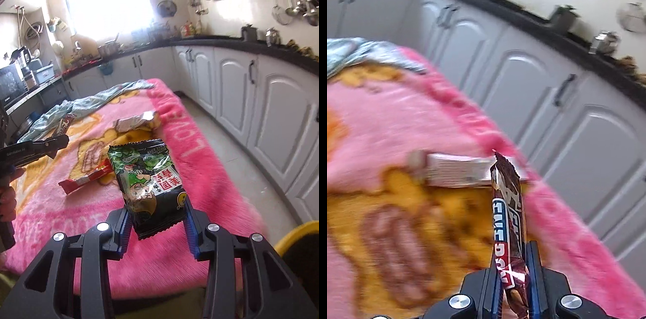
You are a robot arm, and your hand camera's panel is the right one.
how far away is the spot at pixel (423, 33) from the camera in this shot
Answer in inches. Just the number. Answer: 52.8
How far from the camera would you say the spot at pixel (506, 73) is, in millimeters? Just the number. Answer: 992
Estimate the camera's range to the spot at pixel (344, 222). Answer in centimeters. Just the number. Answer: 19.7
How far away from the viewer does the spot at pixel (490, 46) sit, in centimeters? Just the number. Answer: 102.8
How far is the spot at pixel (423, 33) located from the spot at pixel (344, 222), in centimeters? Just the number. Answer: 140.3
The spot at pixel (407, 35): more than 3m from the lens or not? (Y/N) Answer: N
